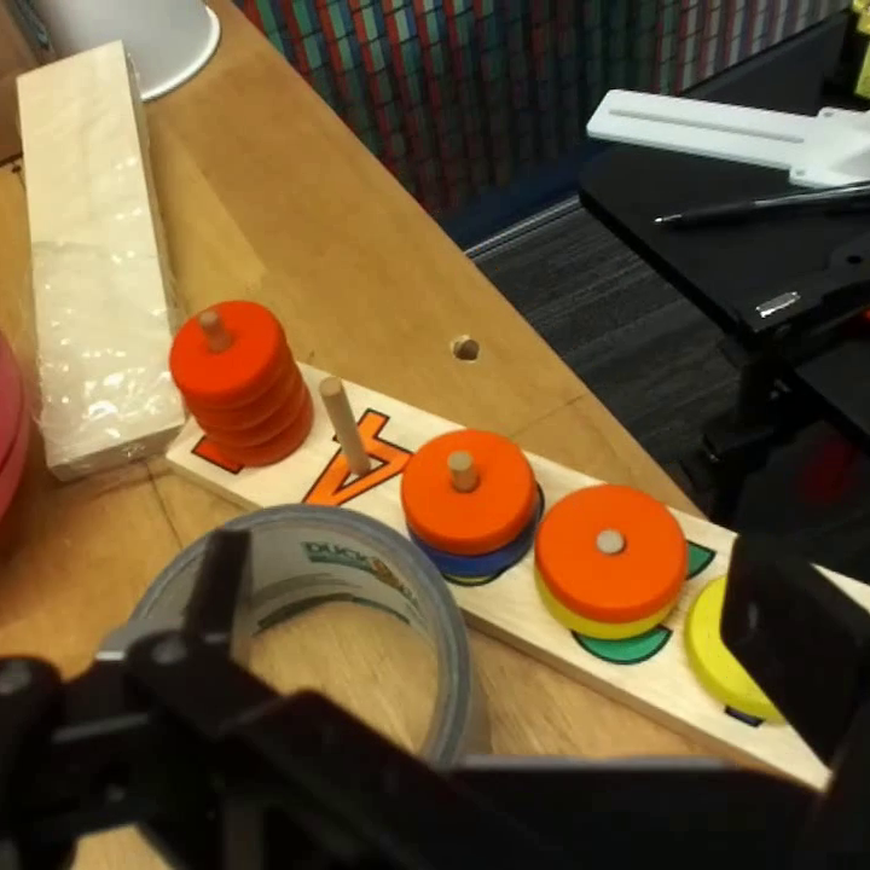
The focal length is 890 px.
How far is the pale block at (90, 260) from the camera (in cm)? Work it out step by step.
Actual span ≈ 5.7 cm
Endpoints: (30, 264), (166, 255)
Apparent span = sqrt((166 - 30)^2 + (264 - 255)^2) = 136 px
Depth = focal length * actual span / apparent span = 890 * 5.7 / 136 = 37.3 cm
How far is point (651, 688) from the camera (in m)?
0.222
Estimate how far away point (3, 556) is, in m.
0.314
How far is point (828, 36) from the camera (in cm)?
54.1
